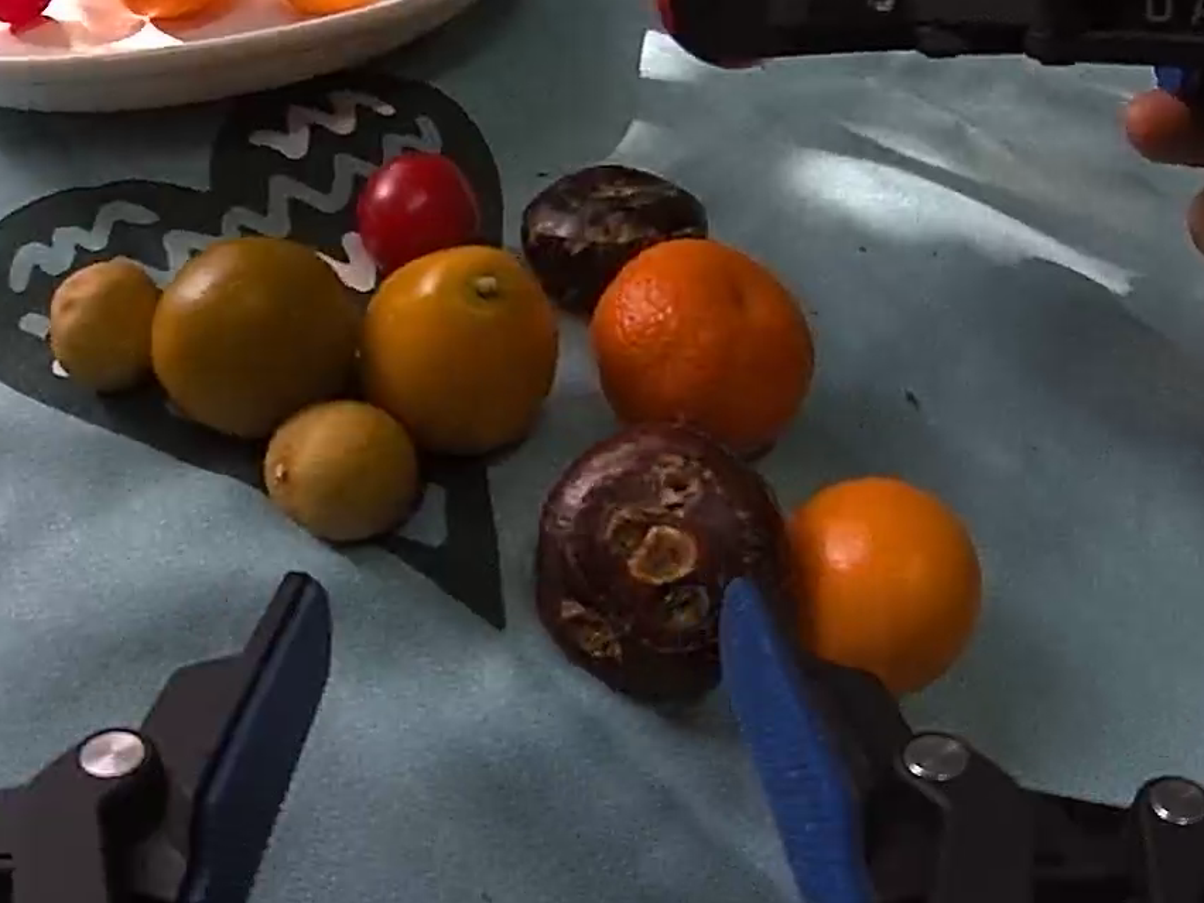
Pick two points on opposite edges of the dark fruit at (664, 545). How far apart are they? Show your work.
True size ≈ 4.2 cm
Opposite edges: (577, 661), (732, 456)
Apparent size = √((732 - 577)² + (661 - 456)²) = 257 px
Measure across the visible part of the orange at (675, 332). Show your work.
True size ≈ 4.4 cm
Opposite edges: (594, 311), (811, 368)
Apparent size = √((811 - 594)² + (368 - 311)²) = 224 px
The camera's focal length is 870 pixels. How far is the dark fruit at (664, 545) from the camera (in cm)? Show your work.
Depth = focal length · true size / apparent size = 870 · 4.2 / 257 = 14.2 cm
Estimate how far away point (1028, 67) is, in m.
0.300
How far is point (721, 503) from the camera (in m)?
0.131
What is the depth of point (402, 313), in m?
0.150
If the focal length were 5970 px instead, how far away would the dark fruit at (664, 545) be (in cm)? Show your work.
Depth = focal length · true size / apparent size = 5970 · 4.2 / 257 = 97.6 cm
